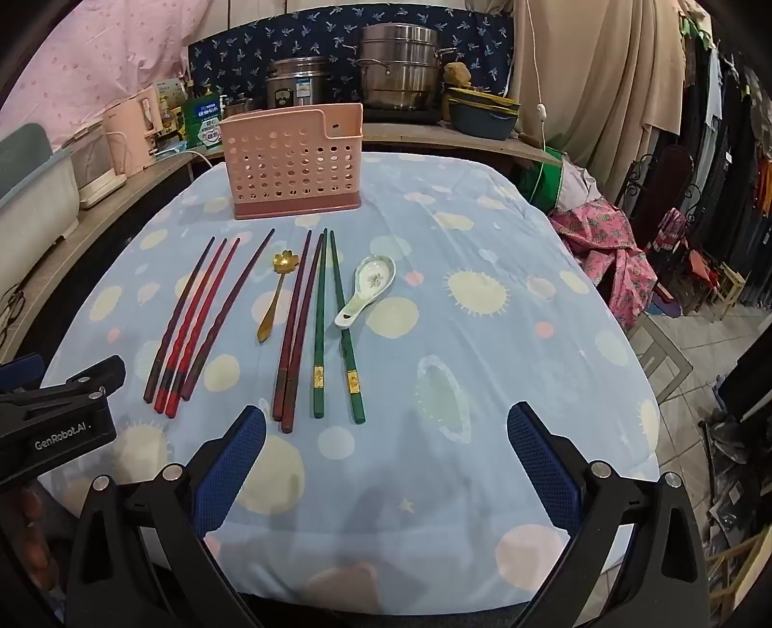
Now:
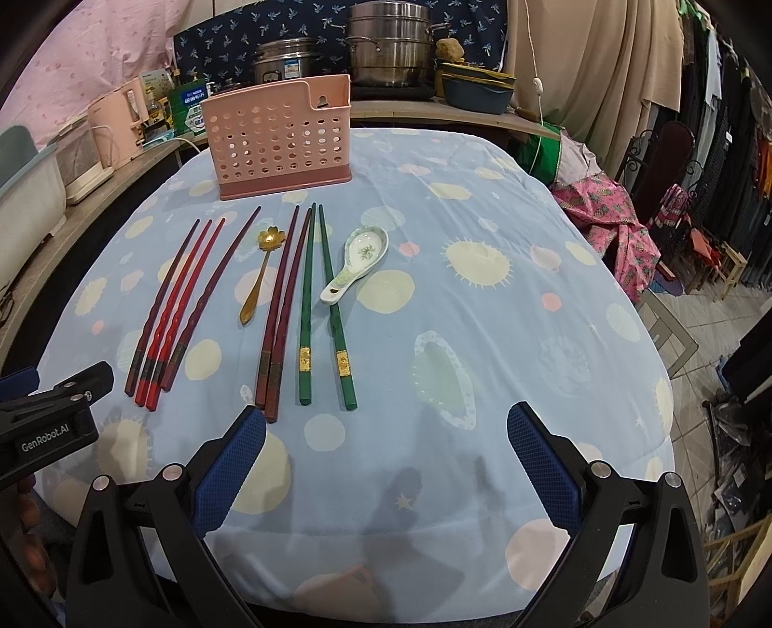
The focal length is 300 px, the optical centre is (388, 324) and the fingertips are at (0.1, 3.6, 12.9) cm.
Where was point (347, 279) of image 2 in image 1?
[358, 306]
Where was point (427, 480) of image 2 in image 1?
[427, 487]
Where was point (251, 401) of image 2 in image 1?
[269, 413]
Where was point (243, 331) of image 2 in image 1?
[261, 348]
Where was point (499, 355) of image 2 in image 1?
[493, 378]
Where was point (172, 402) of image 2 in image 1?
[191, 410]
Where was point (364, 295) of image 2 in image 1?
[372, 320]
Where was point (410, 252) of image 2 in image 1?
[415, 281]
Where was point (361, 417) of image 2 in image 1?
[369, 430]
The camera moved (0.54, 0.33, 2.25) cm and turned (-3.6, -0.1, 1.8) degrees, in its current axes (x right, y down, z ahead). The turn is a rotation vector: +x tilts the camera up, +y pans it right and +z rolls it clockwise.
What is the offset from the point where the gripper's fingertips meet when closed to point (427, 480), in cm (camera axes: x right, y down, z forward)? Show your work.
In image 1: (427, 487)
Lens distortion: too large to triangulate
Estimated depth ≈ 14.8 cm
Right of the camera ≈ 2.2 cm
Down from the camera ≈ 8.6 cm
Offset = (right, down, depth) - fingertips = (2.2, 8.6, 14.8) - (0.1, 3.6, 12.9) = (2.1, 5.0, 1.9) cm
Between the fingers? no
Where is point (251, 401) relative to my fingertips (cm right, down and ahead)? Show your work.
In image 1: (269, 413)
Lens distortion: too large to triangulate
Estimated depth ≈ 17.1 cm
Right of the camera ≈ -8.6 cm
Down from the camera ≈ 4.8 cm
Offset = (right, down, depth) - fingertips = (-8.6, 4.8, 17.1) - (0.1, 3.6, 12.9) = (-8.7, 1.2, 4.2) cm
Between the fingers? no
